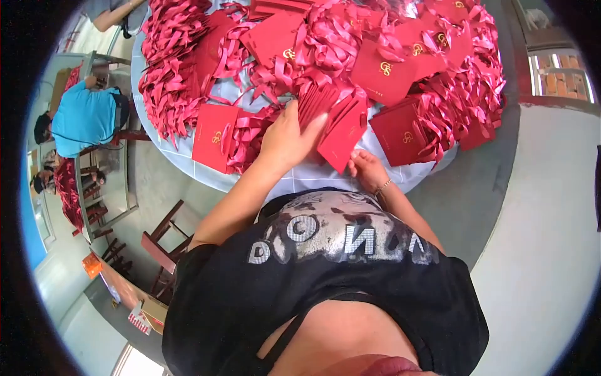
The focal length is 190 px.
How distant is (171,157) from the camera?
478mm

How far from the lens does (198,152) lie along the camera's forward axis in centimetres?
39.1

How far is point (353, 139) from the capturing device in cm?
43.5

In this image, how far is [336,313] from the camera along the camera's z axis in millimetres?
144

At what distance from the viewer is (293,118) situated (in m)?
0.31

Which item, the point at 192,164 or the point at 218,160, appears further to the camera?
the point at 192,164

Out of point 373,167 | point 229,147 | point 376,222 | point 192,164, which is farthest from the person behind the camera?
point 192,164

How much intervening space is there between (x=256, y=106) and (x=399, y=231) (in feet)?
1.45

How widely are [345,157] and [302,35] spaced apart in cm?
31.7

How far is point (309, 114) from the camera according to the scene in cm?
32.9

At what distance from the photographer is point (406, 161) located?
44.7 centimetres

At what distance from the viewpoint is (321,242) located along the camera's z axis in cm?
17.7

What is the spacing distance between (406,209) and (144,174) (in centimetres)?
203.3

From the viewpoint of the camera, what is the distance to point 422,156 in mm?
393

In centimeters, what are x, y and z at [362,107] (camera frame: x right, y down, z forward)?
(9.4, -16.6, 36.6)

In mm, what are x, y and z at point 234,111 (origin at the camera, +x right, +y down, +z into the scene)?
(-164, -152, 336)

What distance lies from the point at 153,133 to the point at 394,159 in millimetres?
764

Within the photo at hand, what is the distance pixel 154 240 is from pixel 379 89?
4.720ft

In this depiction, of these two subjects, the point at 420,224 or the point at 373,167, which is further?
the point at 373,167

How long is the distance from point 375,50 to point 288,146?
11.99 inches

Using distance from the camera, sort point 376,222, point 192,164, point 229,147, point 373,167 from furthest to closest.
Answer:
point 192,164 > point 373,167 > point 229,147 > point 376,222

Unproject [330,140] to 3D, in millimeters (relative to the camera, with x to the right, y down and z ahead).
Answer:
(25, -90, 356)

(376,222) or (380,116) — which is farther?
(380,116)
